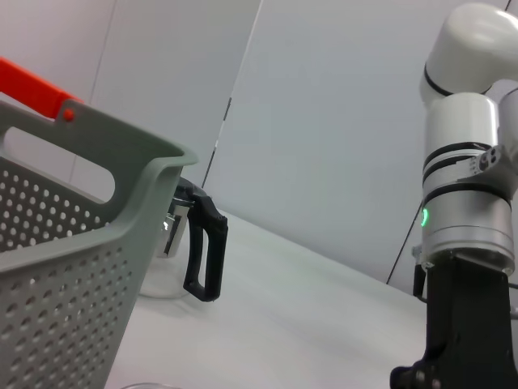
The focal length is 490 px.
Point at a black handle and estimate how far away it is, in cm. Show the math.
Pixel: (204, 216)
Edges: (203, 301), (209, 197)
Span in the image = sqrt((209 - 203)^2 + (301 - 197)^2) = 104 px
Physical span: about 10.8 cm
Distance from the camera = focal length * physical span / span in the image = 490 * 10.8 / 104 = 50.9 cm
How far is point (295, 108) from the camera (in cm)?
88.1
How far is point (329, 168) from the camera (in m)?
0.88
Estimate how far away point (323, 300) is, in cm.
67.9
